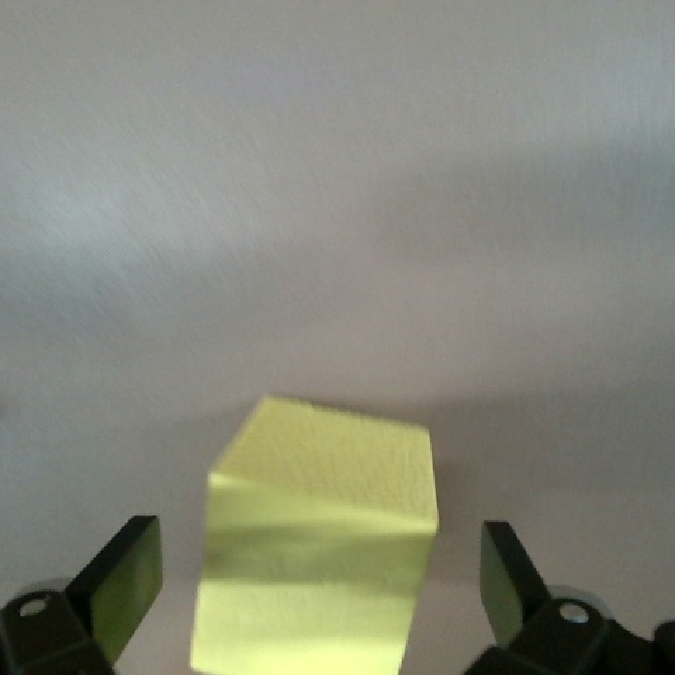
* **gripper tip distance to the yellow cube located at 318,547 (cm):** 2.7
